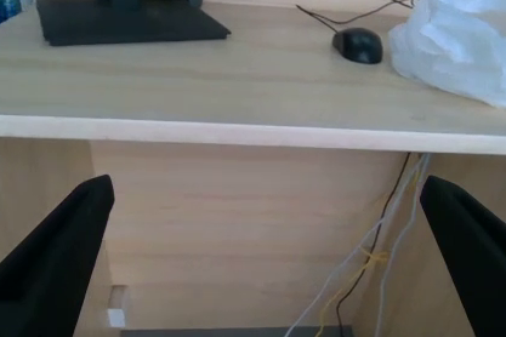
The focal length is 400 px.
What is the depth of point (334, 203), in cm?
96.8
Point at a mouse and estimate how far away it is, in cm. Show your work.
Pixel: (356, 40)
Endpoints: (334, 46), (381, 46)
Span in the image = 381 - 334 = 47 px
Actual span: about 5.9 cm
Distance from the camera = focal length * actual span / span in the image = 400 * 5.9 / 47 = 50.2 cm
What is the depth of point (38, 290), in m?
0.083
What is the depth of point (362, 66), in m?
0.481
